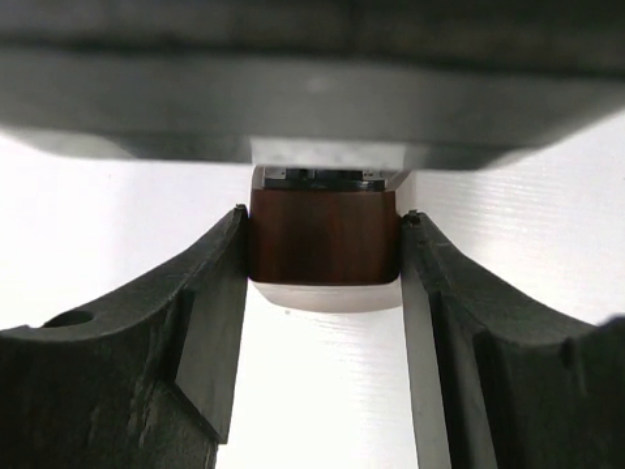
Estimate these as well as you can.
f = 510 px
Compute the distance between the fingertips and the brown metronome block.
2.2 centimetres.
